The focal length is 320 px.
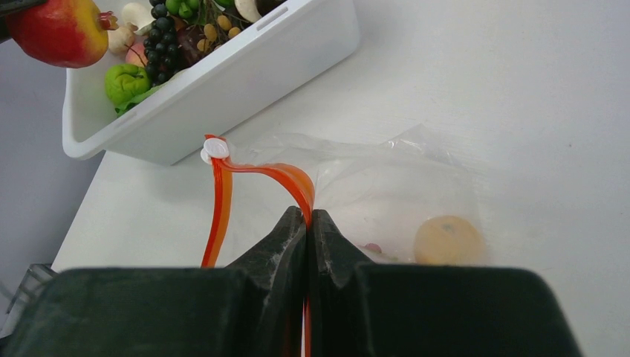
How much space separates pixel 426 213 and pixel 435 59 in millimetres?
198

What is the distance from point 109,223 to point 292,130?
1.200 feet

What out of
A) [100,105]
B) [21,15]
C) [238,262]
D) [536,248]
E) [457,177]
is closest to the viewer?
[238,262]

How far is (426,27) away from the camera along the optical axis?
0.42m

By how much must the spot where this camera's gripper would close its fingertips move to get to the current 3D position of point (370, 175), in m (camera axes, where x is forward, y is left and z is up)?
(0.241, -0.073, 0.020)

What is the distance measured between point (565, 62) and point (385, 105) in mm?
194

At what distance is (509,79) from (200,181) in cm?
43.5

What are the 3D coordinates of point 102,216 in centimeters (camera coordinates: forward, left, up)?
(56.2, 37.2, -7.0)

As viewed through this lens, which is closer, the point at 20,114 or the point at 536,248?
the point at 536,248

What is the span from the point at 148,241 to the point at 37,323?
53.2 cm

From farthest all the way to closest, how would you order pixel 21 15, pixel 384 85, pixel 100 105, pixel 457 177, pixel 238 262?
pixel 100 105 → pixel 384 85 → pixel 457 177 → pixel 21 15 → pixel 238 262

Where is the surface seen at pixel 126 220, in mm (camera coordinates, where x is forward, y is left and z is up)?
(534, 312, -73)

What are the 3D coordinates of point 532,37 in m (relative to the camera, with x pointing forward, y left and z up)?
(0.363, -0.252, 0.160)

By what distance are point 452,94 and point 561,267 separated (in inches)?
8.29

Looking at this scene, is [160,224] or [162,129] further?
[160,224]

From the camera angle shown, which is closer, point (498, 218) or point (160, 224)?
point (498, 218)

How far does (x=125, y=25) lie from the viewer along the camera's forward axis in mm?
547

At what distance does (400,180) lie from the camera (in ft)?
1.23

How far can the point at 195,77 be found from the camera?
1.138ft

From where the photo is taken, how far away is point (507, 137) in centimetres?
34.2

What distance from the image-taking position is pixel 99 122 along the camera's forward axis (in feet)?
1.49

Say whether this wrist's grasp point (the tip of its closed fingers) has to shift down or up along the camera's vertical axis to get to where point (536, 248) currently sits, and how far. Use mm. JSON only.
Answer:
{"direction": "down", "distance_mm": 50}

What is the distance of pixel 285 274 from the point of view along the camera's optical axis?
7.9 centimetres

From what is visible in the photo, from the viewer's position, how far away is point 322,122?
43.9cm

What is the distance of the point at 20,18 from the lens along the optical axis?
0.26m

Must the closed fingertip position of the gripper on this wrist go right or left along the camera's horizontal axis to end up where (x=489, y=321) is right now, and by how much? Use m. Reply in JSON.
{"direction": "right", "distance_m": 0.020}

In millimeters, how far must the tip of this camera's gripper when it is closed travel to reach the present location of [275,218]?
282
